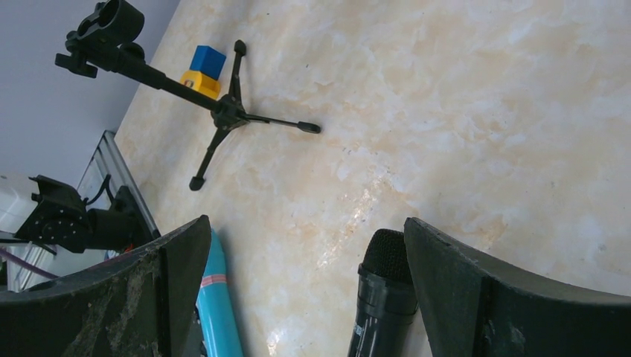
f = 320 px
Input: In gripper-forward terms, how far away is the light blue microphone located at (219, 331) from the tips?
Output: 1.2 cm
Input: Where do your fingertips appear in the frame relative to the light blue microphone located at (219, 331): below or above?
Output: Above
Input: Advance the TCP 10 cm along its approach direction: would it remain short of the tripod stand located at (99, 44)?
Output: Yes
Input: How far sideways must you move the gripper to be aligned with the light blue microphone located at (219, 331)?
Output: Left: 9.3 cm
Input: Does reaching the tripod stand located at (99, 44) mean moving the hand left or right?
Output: Left
